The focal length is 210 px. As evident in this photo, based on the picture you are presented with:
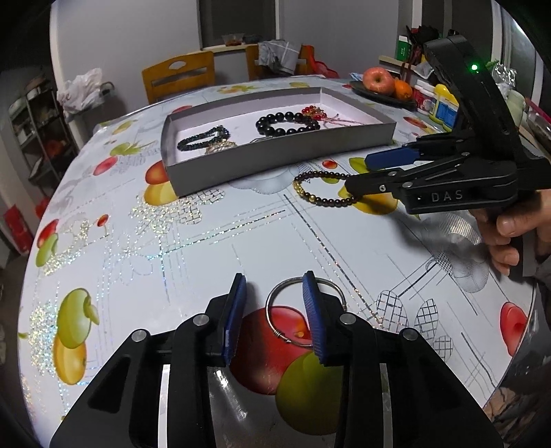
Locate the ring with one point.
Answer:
(303, 312)

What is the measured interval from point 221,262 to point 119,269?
91 mm

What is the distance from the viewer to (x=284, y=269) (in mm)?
138

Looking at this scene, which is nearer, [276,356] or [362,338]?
[362,338]

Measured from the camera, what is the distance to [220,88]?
1.675 ft

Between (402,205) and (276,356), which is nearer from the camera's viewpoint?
(276,356)

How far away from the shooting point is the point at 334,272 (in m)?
0.14

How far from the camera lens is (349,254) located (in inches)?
5.68

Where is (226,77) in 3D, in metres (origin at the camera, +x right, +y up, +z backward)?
(-0.310, 0.950, -1.066)

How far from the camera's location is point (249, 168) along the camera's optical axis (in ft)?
0.66

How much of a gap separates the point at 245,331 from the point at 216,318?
3.7 centimetres

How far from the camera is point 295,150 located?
20.5 cm

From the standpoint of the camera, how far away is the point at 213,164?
0.18 m

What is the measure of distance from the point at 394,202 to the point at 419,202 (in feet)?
0.22

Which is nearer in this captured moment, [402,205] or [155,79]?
[402,205]

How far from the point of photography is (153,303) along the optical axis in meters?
0.12

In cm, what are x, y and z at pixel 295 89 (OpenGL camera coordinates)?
(3.6, 25.8, -33.3)

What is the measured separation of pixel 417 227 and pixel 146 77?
1335 mm
